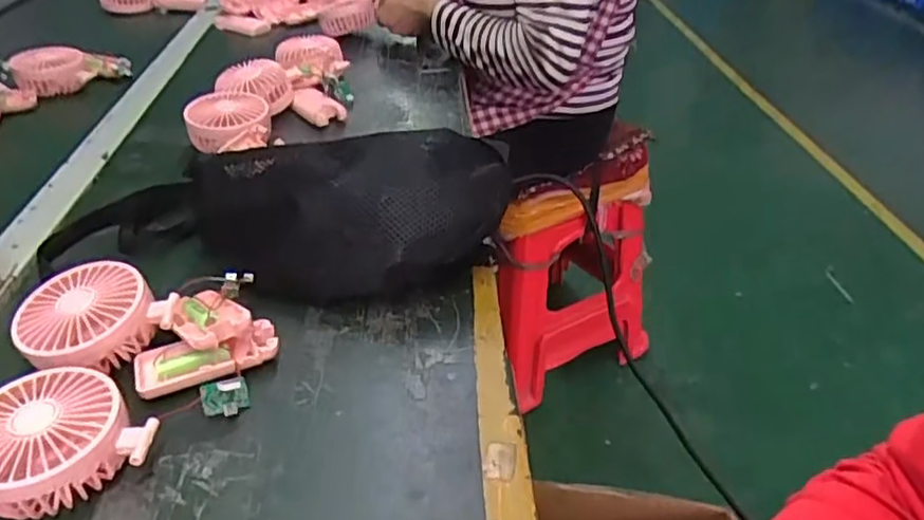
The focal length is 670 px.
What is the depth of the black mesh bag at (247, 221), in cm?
55.4
